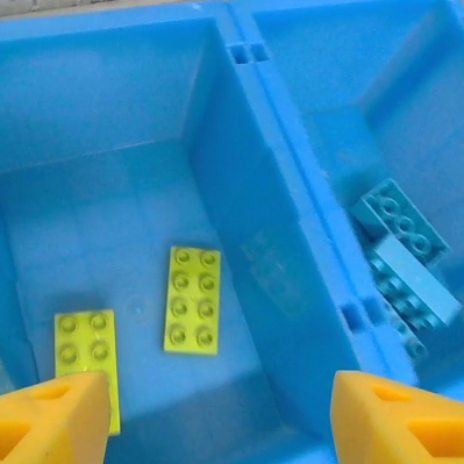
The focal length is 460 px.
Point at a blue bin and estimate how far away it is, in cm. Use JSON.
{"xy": [387, 85], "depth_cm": 33.3}
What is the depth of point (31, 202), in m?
0.285
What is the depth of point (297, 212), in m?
0.200
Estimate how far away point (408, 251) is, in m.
0.296
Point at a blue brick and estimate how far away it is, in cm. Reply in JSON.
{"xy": [385, 212], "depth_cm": 31.6}
